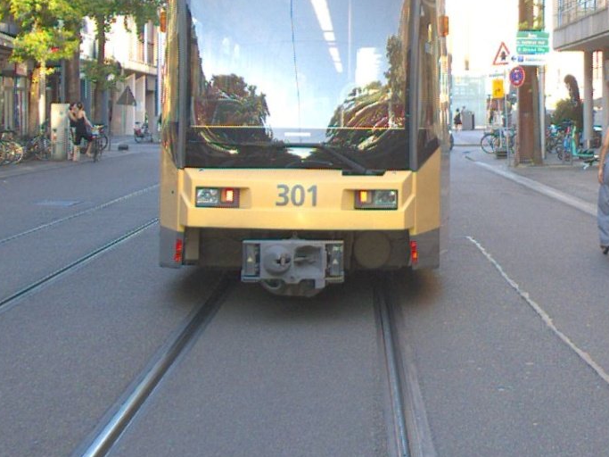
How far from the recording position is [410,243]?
11.8 meters

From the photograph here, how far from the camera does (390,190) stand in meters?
10.7

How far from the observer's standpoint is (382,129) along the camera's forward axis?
11.1 m

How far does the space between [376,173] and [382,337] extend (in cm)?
137

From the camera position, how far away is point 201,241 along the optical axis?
1131cm

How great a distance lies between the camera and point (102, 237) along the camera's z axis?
18727 millimetres

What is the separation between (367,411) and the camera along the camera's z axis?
25.0 feet

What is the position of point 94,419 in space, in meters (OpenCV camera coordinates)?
(-1.05, 0.92, 7.50)

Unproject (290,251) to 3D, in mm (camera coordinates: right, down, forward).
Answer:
(-100, 150, 10398)

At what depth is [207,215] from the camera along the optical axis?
423 inches

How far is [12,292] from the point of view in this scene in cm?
1314

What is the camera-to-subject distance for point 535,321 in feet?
36.1

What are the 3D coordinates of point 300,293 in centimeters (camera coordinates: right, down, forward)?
(-2, 46, 1102)
